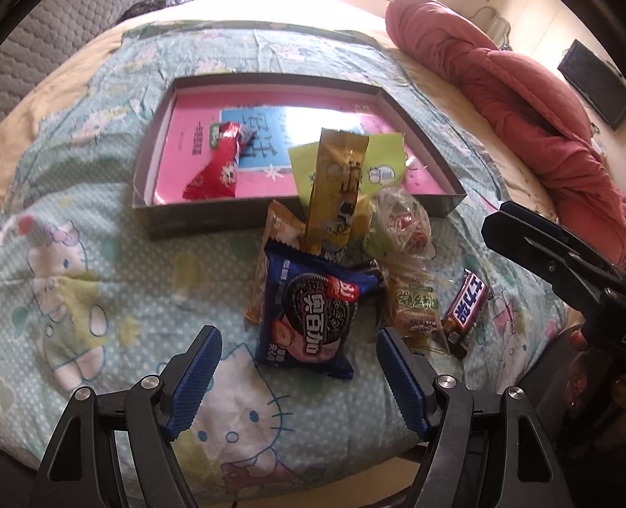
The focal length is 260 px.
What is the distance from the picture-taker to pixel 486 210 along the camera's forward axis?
0.281 metres

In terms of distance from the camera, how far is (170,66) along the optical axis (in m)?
0.294

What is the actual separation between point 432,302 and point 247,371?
13.4cm

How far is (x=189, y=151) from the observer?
8.27 inches

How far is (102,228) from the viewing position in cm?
14.7

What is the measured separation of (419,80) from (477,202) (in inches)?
16.80

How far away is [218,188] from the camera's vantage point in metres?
0.170

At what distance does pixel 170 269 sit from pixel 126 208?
0.076 metres

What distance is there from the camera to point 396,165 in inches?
6.31

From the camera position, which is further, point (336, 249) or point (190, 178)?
point (190, 178)

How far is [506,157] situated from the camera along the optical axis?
1.465 feet

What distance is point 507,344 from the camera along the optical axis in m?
0.198

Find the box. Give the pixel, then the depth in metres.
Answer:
(152, 214), 0.147 metres

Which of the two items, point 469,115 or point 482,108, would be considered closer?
point 469,115

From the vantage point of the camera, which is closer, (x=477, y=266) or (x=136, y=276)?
(x=136, y=276)

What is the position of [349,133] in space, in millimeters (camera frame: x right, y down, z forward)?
(21, -67, 132)

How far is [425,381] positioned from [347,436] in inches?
3.83

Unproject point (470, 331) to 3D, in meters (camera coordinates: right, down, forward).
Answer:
(0.127, 0.060, 0.172)
